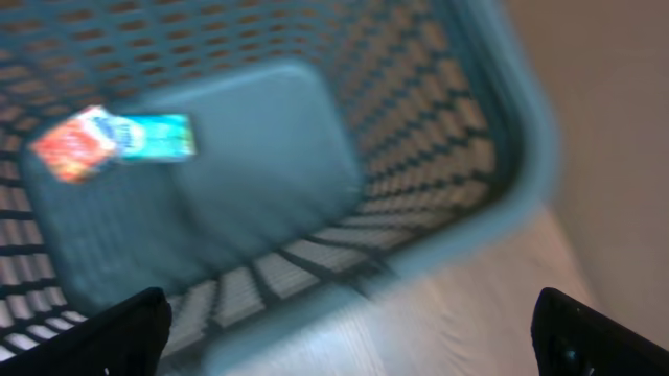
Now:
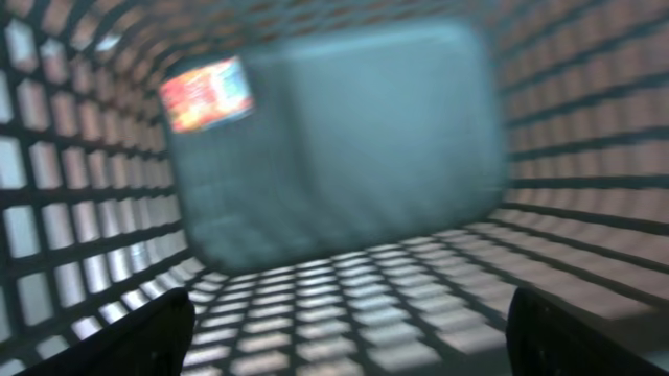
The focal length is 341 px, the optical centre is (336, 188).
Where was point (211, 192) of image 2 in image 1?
[91, 242]
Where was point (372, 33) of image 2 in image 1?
[226, 78]
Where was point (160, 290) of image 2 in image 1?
[32, 343]
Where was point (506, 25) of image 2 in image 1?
[329, 57]
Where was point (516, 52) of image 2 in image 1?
[341, 77]
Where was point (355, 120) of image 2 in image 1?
[225, 152]
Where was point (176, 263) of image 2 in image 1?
[54, 315]
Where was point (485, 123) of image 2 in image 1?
[338, 137]
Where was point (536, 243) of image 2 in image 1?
[375, 220]
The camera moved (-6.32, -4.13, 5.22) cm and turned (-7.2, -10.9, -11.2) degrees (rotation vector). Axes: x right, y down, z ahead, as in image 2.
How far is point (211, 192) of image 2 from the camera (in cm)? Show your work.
In image 1: (91, 242)
Lens distortion: small
Corrected for the turn = (91, 242) rotated by (7.2, 10.9, 11.2) degrees = (178, 158)
Shift in y = 158 - 192 = -34 px
Pixels from centre = 158 - 188 = -30 px
Depth = (focal length * move down - pixels from centre * move ahead) / shift = (341 * (-4.13) - (-30) * 5.22) / (-34) = (-1408.33 - (-156.6)) / (-34) = -1251.73 / (-34) = 36.8 cm
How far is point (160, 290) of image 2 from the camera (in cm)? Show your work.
In image 1: (32, 343)
Lens distortion: small
Corrected for the turn = (32, 343) rotated by (7.2, 10.9, 11.2) degrees = (125, 232)
Shift in y = 232 - 290 = -58 px
Pixels from centre = 232 - 188 = 44 px
Depth = (focal length * move down - pixels from centre * move ahead) / shift = (341 * (-4.13) - 44 * 5.22) / (-58) = (-1408.33 - 229.68) / (-58) = -1638.01 / (-58) = 28.2 cm
